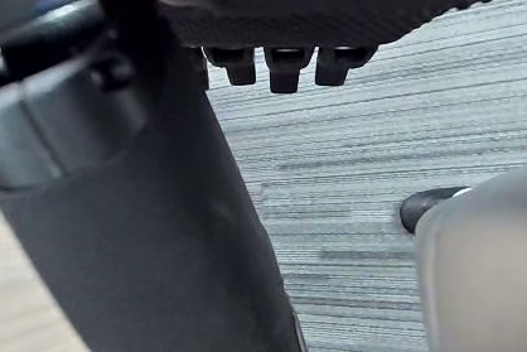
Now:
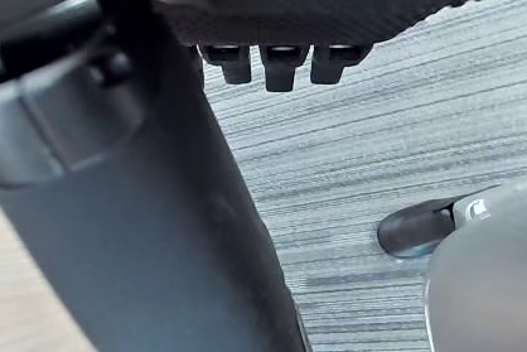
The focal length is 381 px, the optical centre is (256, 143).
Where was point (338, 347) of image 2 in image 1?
[345, 320]
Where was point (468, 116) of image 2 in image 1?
[508, 103]
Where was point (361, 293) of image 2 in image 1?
[374, 270]
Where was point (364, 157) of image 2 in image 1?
[394, 134]
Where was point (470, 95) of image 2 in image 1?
[514, 81]
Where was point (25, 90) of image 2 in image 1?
on the gripper
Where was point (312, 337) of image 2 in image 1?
[319, 308]
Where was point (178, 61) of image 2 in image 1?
on the gripper
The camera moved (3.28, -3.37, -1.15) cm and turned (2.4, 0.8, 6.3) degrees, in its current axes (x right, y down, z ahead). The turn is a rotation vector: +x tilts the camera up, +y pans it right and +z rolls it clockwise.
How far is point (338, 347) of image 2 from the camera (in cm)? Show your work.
Match in image 1: (345, 320)
Lens distortion: small
Without the rotation = (345, 320) rotated by (-2.4, -0.8, -6.3) degrees = (361, 328)
Disparity in x = 361 - 338 = 23 px
Pixels from centre = 361 - 256 = 105 px
Depth = (focal length · move right - pixels from centre · move ahead) / disparity = (381 · 3.28 - 105 · (-1.15)) / 23 = (1249.68 - (-120.75)) / 23 = 1370.43 / 23 = 59.6 cm
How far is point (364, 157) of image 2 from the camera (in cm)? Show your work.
Match in image 1: (394, 134)
Lens distortion: small
Without the rotation = (394, 134) rotated by (-2.4, -0.8, -6.3) degrees = (387, 135)
Disparity in x = 387 - 364 = 23 px
Pixels from centre = 387 - 256 = 131 px
Depth = (focal length · move right - pixels from centre · move ahead) / disparity = (381 · 3.28 - 131 · (-1.15)) / 23 = (1249.68 - (-150.65)) / 23 = 1400.33 / 23 = 60.9 cm
